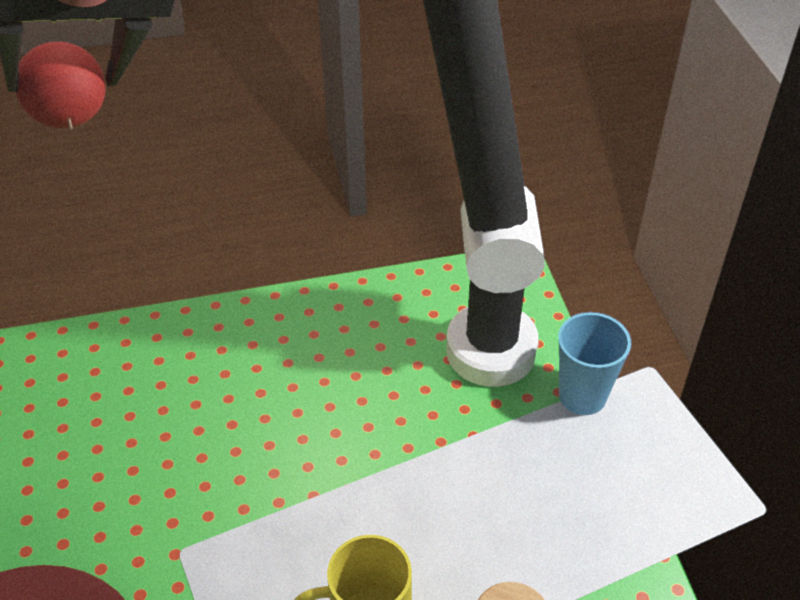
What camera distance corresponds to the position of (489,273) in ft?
3.349

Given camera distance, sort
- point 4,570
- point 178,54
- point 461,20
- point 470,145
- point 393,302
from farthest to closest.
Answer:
point 178,54 → point 393,302 → point 4,570 → point 470,145 → point 461,20

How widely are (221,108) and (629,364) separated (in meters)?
1.345

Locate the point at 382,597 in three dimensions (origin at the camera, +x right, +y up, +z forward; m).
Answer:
(-0.016, -0.279, 0.972)

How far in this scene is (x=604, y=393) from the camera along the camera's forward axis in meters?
1.088

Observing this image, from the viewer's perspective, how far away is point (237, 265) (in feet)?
8.035

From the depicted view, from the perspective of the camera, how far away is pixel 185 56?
9.936ft

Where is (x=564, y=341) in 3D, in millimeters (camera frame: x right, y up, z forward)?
(173, -44, 1092)

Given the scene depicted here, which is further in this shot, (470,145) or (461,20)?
(470,145)

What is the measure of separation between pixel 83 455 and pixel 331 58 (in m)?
1.509

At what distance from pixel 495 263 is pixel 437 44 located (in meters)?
0.243

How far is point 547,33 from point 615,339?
7.179ft

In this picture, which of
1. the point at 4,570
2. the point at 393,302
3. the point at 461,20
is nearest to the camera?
the point at 461,20

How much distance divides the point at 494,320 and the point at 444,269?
0.191 m

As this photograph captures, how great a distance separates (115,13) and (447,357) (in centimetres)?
53.7

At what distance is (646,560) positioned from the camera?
1.001 meters

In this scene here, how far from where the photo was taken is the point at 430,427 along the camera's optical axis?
110.9 cm

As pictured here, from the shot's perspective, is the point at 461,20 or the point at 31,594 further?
the point at 31,594

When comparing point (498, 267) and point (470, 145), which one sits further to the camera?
point (498, 267)

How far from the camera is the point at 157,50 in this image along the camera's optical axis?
10.007 feet

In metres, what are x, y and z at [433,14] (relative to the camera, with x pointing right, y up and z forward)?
(0.027, 0.229, 0.831)

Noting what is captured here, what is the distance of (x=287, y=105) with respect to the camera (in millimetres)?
2867

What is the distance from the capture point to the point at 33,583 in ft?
3.190
